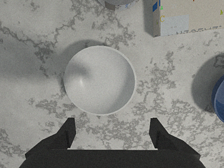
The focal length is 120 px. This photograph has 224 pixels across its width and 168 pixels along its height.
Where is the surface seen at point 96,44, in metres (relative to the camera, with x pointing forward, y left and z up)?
(0.208, 0.027, 0.068)

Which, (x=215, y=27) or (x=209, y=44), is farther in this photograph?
(x=209, y=44)

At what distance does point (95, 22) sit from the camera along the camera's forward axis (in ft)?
0.649

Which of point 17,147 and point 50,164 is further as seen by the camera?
point 17,147

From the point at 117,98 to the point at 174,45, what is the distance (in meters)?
0.138

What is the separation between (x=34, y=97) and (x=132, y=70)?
0.198 m

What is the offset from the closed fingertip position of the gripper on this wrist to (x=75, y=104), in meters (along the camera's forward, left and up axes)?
(0.086, 0.064, 0.008)

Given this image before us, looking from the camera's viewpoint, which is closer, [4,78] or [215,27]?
[215,27]

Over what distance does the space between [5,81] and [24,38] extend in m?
0.093

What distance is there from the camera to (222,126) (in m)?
0.256

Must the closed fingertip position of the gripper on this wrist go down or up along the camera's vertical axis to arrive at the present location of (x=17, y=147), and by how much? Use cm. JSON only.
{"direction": "down", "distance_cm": 10.2}

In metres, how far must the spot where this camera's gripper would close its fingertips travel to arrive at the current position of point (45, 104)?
0.180

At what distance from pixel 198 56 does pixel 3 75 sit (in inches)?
14.10

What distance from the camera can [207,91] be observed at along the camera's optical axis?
0.233 meters

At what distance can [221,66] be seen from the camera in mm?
220

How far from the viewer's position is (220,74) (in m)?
0.224

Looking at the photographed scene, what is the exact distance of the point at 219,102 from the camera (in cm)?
23.5

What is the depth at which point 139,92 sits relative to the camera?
0.233 meters

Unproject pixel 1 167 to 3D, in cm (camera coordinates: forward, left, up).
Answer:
(28.5, 26.5, -20.0)

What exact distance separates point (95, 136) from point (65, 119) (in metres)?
0.075

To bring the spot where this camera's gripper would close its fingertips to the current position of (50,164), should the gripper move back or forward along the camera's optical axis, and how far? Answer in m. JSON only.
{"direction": "back", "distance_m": 0.065}

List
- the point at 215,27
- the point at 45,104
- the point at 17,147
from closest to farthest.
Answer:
the point at 215,27 → the point at 45,104 → the point at 17,147

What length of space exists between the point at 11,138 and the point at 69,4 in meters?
0.301

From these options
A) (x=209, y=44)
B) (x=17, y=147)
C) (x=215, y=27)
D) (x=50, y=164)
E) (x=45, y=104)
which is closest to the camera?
(x=50, y=164)

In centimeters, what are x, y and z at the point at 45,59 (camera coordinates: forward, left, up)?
(21.4, 11.9, 4.5)

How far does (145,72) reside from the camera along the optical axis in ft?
0.728

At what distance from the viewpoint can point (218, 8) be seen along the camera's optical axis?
168 millimetres
